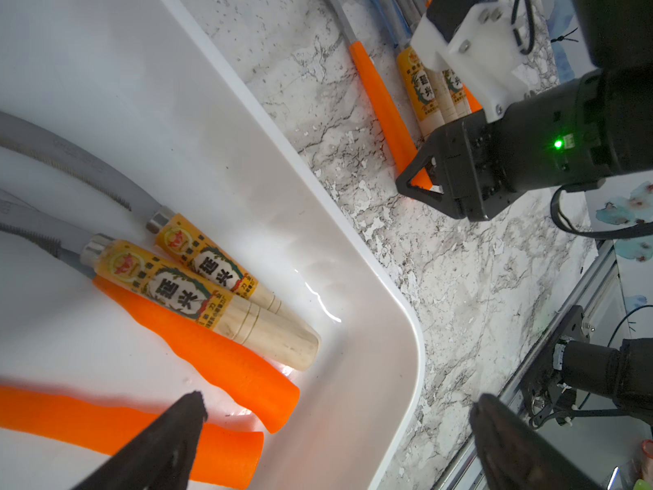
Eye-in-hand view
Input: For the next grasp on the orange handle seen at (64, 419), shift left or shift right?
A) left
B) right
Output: A)
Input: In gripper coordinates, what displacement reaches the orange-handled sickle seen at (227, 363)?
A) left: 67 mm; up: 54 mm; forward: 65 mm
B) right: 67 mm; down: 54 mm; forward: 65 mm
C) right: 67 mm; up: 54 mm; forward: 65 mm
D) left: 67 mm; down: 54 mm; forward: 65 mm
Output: D)
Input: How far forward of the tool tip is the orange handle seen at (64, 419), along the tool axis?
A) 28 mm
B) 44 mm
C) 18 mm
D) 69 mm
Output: A)
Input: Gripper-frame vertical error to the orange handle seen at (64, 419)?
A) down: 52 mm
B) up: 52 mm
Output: A)
